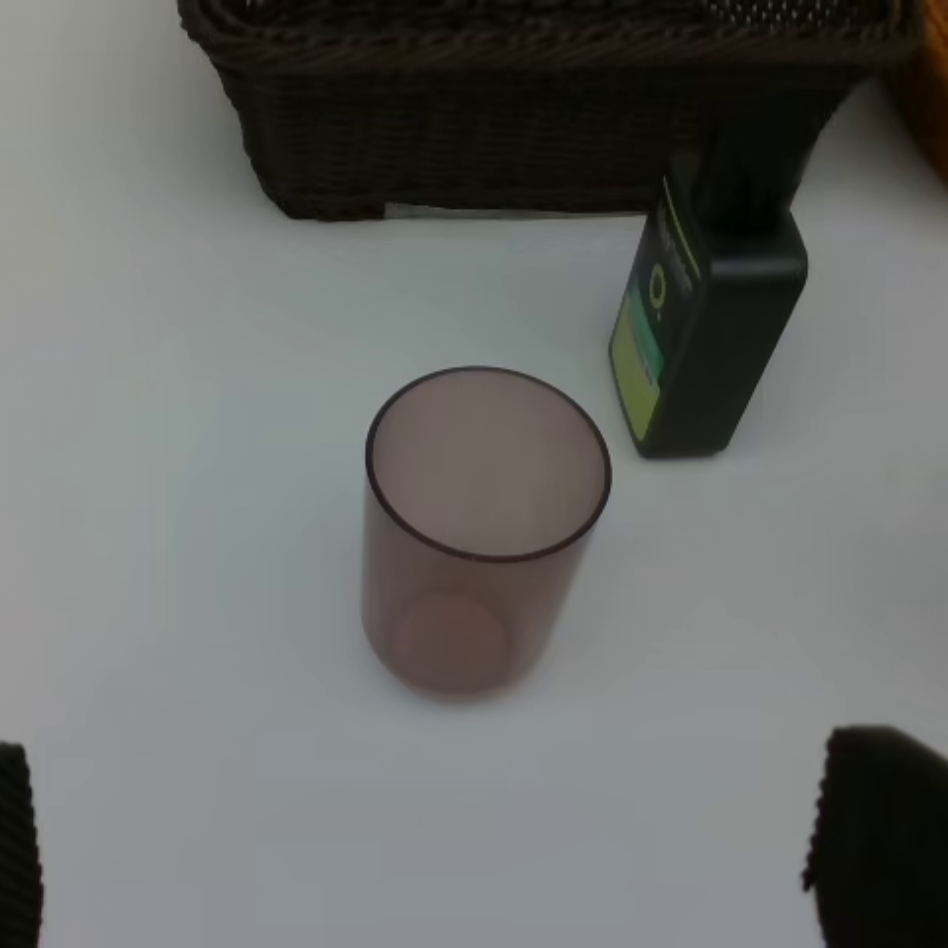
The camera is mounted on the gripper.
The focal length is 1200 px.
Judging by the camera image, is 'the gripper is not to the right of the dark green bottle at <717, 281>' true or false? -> true
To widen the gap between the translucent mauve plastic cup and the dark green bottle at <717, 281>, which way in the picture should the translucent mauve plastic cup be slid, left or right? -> left
